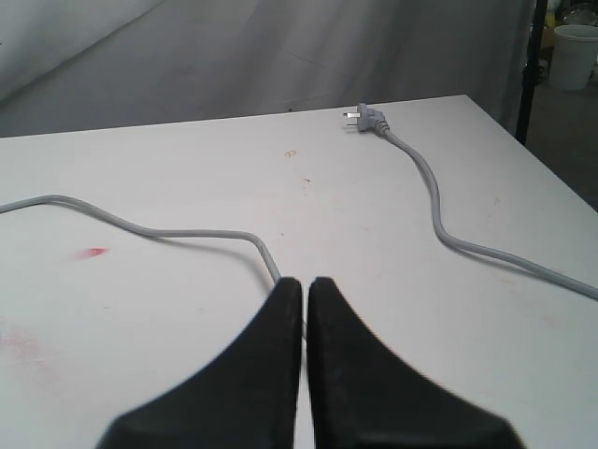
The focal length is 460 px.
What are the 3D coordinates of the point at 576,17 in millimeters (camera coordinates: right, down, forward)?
(1717, -1155, 2867)

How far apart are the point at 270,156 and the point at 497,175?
0.856ft

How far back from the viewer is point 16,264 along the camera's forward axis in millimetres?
423

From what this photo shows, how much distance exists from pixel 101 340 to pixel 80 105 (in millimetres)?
698

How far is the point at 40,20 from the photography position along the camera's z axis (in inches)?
32.23

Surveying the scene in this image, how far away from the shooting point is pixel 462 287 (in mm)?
369

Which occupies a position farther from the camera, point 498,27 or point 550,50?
point 550,50

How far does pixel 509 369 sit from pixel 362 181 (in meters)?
0.254

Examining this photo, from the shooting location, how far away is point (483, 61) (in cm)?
96.6

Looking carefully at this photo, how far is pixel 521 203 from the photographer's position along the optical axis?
18.02 inches

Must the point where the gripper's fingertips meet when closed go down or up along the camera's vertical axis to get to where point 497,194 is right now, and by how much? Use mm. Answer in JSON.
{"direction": "up", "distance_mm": 44}

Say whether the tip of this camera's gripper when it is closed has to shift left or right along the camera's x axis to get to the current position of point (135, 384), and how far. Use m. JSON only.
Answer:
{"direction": "left", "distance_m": 0.111}

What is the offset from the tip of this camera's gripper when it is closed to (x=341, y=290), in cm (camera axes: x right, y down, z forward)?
(3.4, 3.6, 25.3)

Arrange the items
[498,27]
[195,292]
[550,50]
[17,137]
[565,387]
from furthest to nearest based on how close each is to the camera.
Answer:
[550,50] → [498,27] → [17,137] → [195,292] → [565,387]

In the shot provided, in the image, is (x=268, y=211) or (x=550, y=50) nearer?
(x=268, y=211)

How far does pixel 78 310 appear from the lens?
0.372m

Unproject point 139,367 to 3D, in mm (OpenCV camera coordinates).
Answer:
(-110, 113, 324)

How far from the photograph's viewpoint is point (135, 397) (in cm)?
30.5

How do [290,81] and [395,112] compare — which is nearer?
[395,112]

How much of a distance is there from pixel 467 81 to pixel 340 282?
767 mm

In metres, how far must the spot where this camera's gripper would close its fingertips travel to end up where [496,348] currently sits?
0.251

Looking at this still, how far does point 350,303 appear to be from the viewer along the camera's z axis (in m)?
0.362

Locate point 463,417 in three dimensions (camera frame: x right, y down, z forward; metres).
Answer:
(0.020, 0.026, 0.057)

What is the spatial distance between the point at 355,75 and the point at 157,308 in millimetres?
731

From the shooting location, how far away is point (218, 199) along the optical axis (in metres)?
0.494

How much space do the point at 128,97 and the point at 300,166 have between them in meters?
0.532

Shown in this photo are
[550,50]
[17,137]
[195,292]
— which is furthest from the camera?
[550,50]
